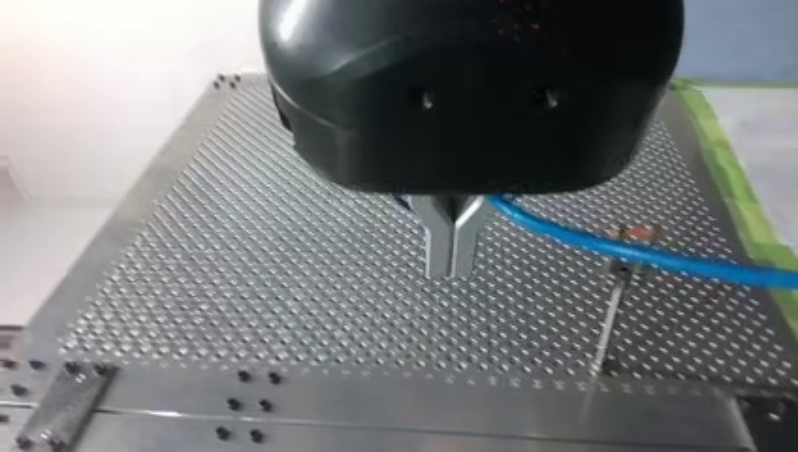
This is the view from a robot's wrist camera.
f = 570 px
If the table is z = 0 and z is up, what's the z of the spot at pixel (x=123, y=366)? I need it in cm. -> 0.0
